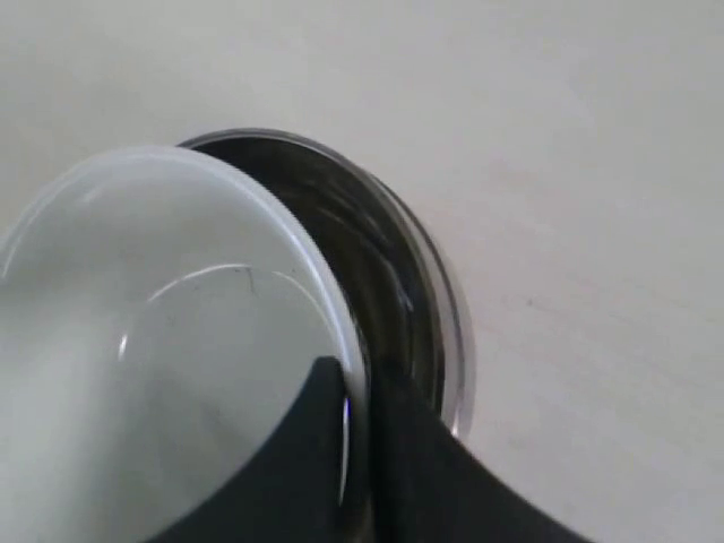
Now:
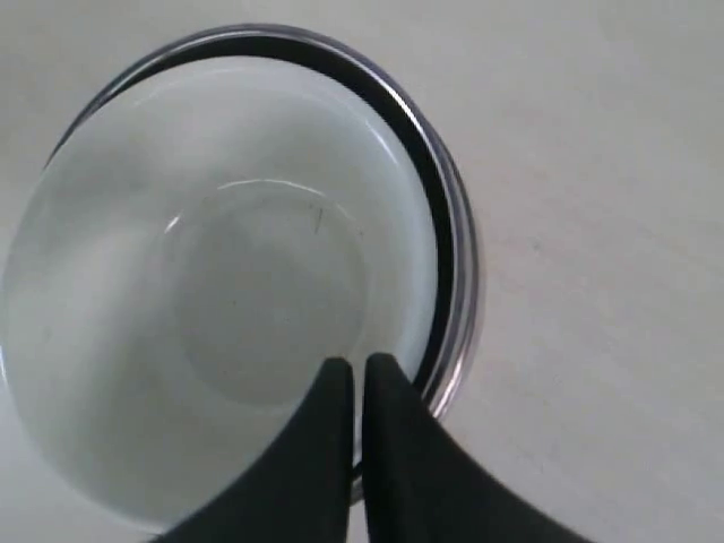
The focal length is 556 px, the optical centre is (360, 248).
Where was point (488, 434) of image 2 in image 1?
hidden
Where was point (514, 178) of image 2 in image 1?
[502, 237]
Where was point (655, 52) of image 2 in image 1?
[629, 106]
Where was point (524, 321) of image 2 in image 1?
[523, 381]
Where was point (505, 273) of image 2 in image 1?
[501, 332]
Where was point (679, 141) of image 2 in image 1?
[660, 192]
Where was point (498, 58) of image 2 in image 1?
[478, 122]
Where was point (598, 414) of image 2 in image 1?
[605, 474]
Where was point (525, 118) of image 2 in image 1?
[508, 178]
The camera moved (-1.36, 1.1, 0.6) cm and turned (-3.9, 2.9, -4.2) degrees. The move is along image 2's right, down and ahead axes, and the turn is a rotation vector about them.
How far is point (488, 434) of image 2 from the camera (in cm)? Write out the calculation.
In image 1: hidden, so can't triangulate
Estimated depth: about 19.6 cm
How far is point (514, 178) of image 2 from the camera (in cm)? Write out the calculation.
In image 1: (502, 237)
Lens distortion: small
Corrected for the turn = (502, 237) rotated by (3.9, -2.9, 4.2) degrees = (475, 209)
Shift in x = 475 - 514 = -39 px
Pixels from centre = 475 - 360 = 115 px
Depth = (focal length * move right - pixels from centre * move ahead) / shift = (556 * (-1.36) - 115 * 0.6) / (-39) = (-756.16 - 69) / (-39) = -825.16 / (-39) = 21.2 cm
